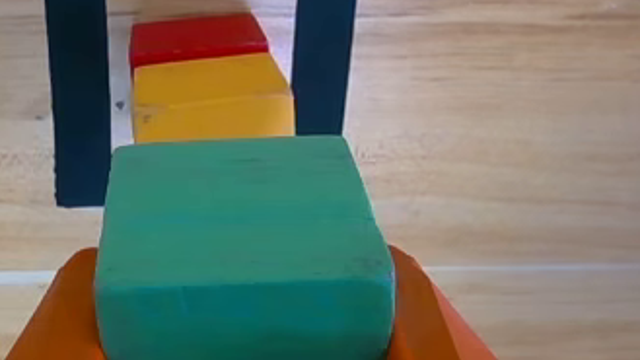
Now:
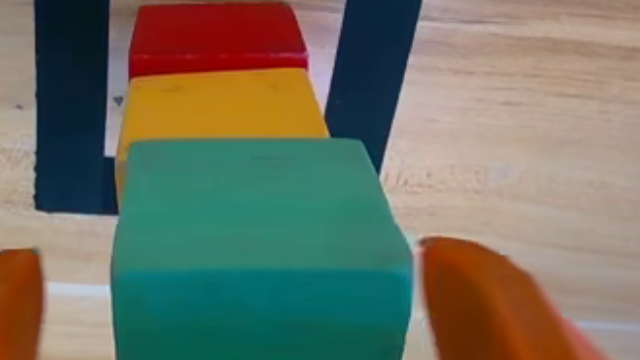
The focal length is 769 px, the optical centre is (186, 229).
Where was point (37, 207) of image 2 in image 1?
[58, 203]
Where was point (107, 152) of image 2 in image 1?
[114, 150]
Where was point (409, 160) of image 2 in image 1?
[363, 135]
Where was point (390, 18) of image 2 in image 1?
[332, 18]
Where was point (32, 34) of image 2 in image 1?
[46, 56]
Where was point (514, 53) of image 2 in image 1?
[436, 37]
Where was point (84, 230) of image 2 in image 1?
[99, 221]
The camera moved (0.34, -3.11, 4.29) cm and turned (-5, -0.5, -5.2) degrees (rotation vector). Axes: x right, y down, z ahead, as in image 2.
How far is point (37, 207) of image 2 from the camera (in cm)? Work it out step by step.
Same point in image 1: (58, 203)
Lens distortion: small
Corrected for the turn = (58, 203) rotated by (5, 0.5, 5.2) degrees = (70, 124)
Parallax in y = 124 − 207 = -83 px
Pixels from centre = 124 − 229 = -105 px
Depth = (focal length × move down − pixels from centre × move ahead) ÷ parallax = (769 × (-3.11) − (-105) × 4.29) ÷ (-83) = (-2391.59 − (-450.45)) ÷ (-83) = -1941.14 ÷ (-83) = 23.4 cm
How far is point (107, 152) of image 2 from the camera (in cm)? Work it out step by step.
Same point in image 1: (114, 150)
Lens distortion: small
Corrected for the turn = (114, 150) rotated by (5, 0.5, 5.2) degrees = (130, 76)
Parallax in y = 76 − 152 = -76 px
Pixels from centre = 76 − 229 = -153 px
Depth = (focal length × move down − pixels from centre × move ahead) ÷ parallax = (769 × (-3.11) − (-153) × 4.29) ÷ (-76) = (-2391.59 − (-656.37)) ÷ (-76) = -1735.22 ÷ (-76) = 22.8 cm
